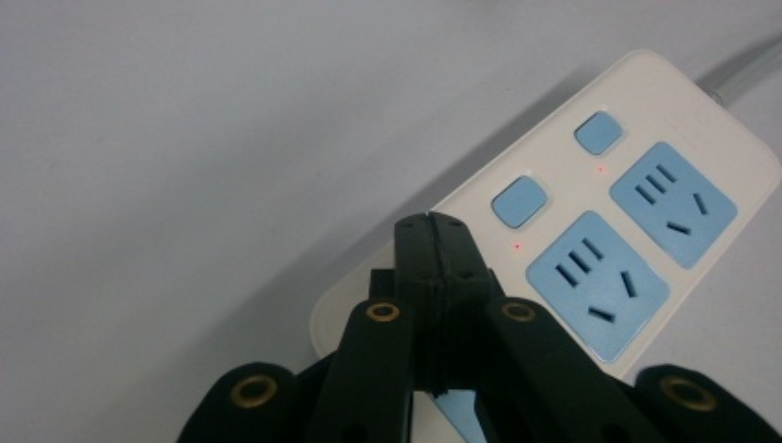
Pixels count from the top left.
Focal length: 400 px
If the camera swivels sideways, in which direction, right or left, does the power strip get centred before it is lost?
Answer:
right
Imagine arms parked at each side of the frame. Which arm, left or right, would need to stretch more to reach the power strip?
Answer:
left
